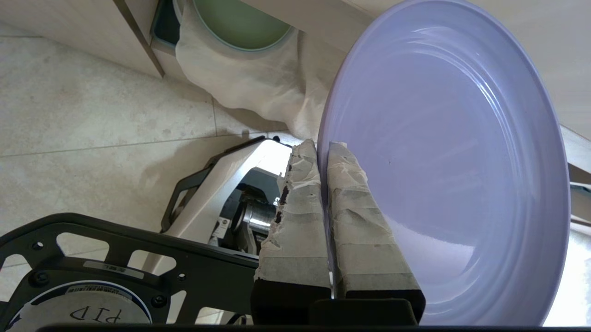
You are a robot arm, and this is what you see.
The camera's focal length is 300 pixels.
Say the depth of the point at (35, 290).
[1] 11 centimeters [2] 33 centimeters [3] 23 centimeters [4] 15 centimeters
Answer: [3]
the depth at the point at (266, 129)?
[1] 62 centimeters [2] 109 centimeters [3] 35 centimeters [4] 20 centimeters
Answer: [2]
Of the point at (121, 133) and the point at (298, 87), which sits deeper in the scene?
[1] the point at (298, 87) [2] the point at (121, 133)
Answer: [2]
